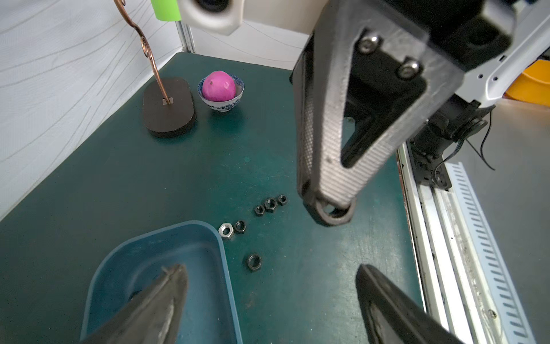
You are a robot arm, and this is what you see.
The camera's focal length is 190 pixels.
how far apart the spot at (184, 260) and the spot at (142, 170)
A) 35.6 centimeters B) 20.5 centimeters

B

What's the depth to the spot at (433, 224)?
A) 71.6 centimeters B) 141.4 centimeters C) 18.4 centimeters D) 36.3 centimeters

D

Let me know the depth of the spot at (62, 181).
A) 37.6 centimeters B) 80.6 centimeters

A

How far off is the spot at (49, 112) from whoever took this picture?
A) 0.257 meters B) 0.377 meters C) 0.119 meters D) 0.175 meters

B

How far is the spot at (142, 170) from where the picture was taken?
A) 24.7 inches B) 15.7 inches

B

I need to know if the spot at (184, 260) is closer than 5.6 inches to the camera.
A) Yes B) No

B

